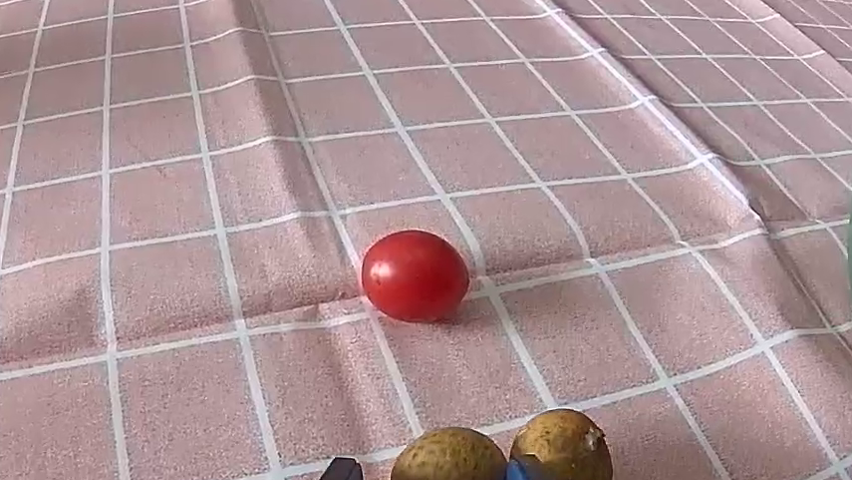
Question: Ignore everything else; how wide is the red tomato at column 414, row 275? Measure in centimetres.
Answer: My estimate is 3cm.

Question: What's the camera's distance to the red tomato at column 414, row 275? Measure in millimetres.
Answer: About 204mm from the camera.

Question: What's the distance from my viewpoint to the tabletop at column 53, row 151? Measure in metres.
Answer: 0.26m from the camera.

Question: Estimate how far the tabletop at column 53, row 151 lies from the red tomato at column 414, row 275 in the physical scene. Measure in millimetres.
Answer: It comes to 158mm.

